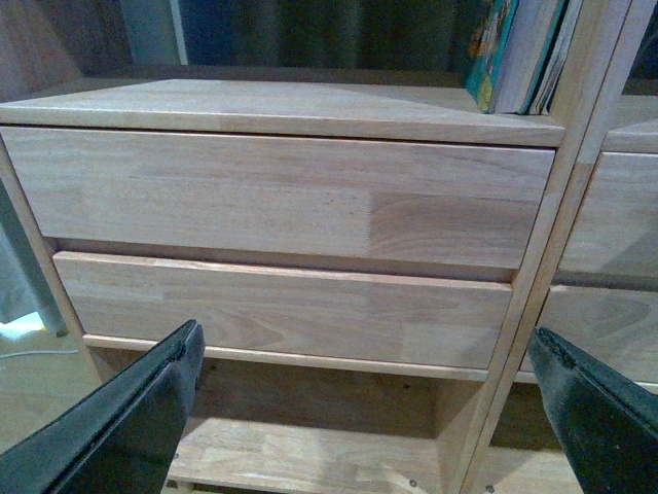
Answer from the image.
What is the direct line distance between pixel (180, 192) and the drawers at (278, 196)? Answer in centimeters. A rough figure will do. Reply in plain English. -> The distance is about 11 cm.
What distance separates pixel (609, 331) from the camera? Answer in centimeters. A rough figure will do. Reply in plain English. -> Pixel (609, 331) sits about 47 cm away.
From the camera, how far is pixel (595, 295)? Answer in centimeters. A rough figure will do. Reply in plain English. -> About 45 cm from the camera.
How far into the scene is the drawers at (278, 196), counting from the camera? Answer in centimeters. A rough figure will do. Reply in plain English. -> It's roughly 42 cm from the lens.
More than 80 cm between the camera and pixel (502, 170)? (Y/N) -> N
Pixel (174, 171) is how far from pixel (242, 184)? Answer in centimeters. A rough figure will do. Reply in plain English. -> About 7 cm.
